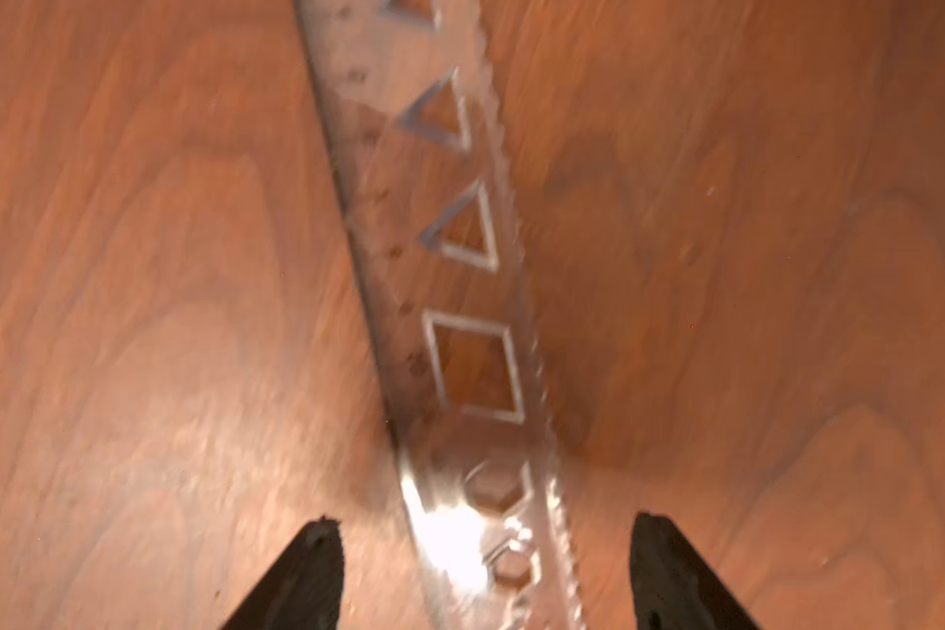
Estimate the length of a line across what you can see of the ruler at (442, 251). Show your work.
Real size ≈ 3.1 cm
Edges: (356, 268), (518, 238)
Size in the image = √((518 − 356)² + (268 − 238)²) = 165 px
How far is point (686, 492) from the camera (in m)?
0.113
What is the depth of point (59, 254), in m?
0.096
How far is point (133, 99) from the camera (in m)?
0.093
